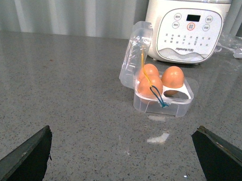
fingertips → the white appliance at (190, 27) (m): 0.445
